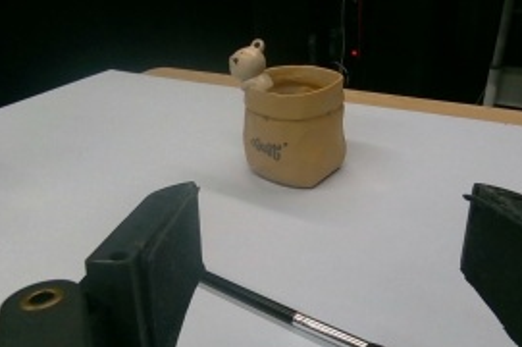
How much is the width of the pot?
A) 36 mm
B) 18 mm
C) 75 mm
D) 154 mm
C
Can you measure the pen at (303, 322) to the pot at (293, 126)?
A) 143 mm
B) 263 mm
A
